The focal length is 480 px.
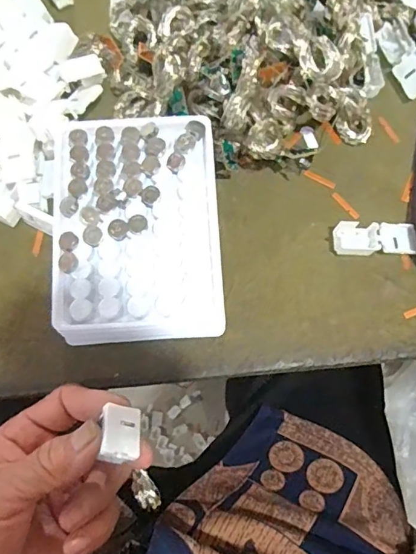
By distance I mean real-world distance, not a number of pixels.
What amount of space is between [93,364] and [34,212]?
100 millimetres

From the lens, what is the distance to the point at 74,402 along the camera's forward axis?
25.4 cm

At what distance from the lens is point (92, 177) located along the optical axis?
288mm

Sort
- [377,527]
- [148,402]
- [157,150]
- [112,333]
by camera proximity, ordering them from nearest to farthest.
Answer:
[112,333] → [157,150] → [377,527] → [148,402]

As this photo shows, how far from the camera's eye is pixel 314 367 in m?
0.28

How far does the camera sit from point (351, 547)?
0.35m

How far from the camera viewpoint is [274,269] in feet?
0.98

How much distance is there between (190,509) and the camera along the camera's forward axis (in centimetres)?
33.8

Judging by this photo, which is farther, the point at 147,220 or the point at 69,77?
the point at 69,77

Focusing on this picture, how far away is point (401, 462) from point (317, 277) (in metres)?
0.65

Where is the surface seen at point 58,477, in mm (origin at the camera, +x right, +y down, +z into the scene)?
(-71, 95, 217)

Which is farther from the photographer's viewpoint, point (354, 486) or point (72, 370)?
point (354, 486)

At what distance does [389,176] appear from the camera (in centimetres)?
32.5

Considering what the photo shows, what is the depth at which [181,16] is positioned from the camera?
0.32 metres

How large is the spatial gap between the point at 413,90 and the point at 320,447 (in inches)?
11.46

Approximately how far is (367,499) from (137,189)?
1.011 ft

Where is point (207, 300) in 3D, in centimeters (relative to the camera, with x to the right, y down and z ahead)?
(-0.1, 1.4, 27.2)

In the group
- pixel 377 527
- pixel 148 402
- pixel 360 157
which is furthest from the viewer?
pixel 148 402

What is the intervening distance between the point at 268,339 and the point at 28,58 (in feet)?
0.80

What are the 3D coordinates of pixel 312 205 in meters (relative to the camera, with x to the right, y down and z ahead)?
(0.067, -0.045, 0.315)

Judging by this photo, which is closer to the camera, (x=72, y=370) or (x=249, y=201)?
(x=72, y=370)

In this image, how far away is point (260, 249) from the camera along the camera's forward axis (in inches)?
11.99

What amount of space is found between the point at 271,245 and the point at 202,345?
0.255 ft
